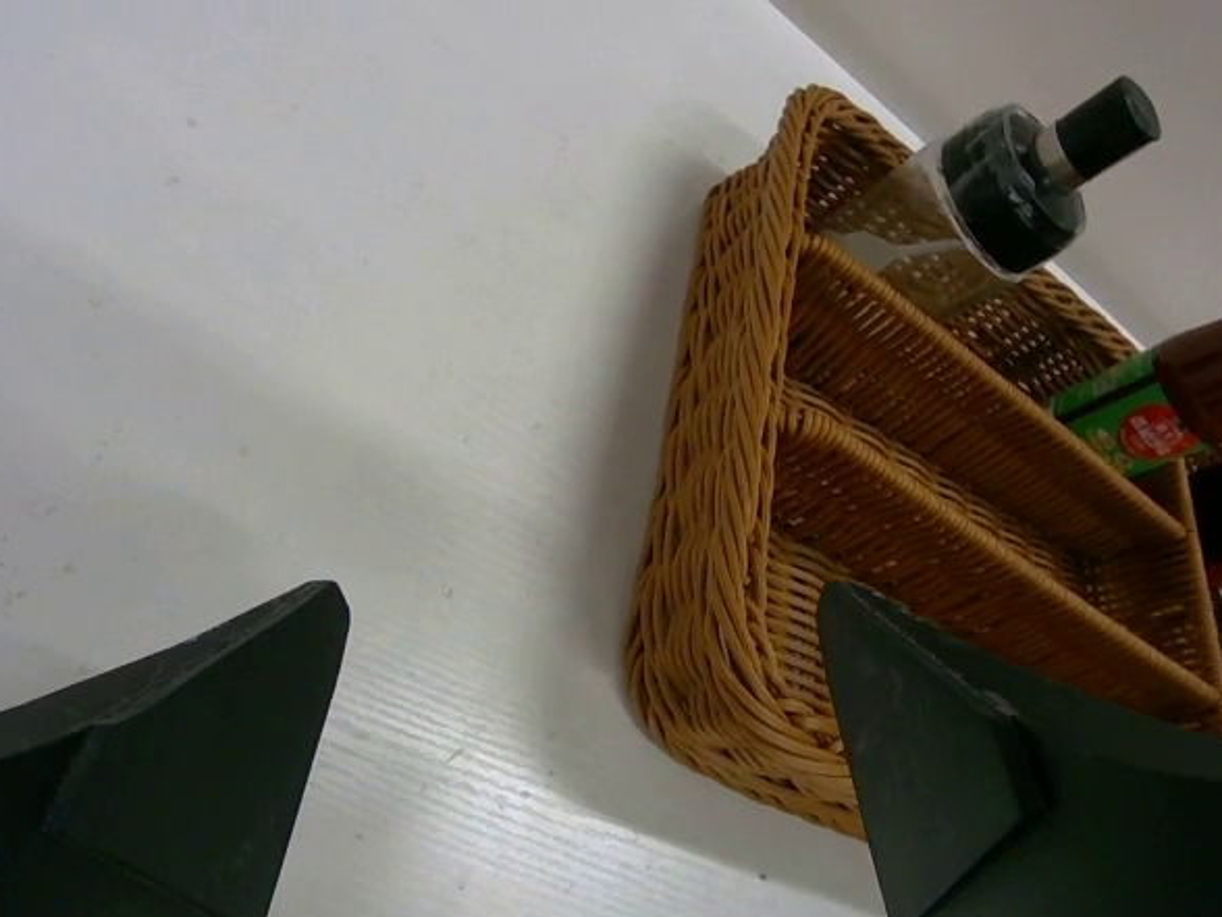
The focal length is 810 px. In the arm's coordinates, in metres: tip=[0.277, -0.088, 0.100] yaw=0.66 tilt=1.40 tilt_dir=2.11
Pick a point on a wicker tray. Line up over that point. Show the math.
Wicker tray: pixel (1065, 560)
Going straight down, the gripper lands at: (400, 703)
Gap right in the image ~ 0.336 m
Gap up in the image ~ 0.113 m
Image right, in the arm's axes = (cos(yaw), sin(yaw)) = (cos(0.66), sin(0.66)) = (0.790, 0.613)
Image up, in the arm's axes = (-sin(yaw), cos(yaw)) = (-0.613, 0.790)
Move = gap right * image right + gap up * image up = 0.336 * (0.790, 0.613) + 0.113 * (-0.613, 0.790) = (0.196, 0.295) m
Target = tip + move = (0.277, -0.088) + (0.196, 0.295) = (0.473, 0.207) m
Distance to move = sqrt(0.196**2 + 0.295**2) = 0.354 m
Lined up before the move (within 0.02 m)? 0.354 >= 0.02, so no
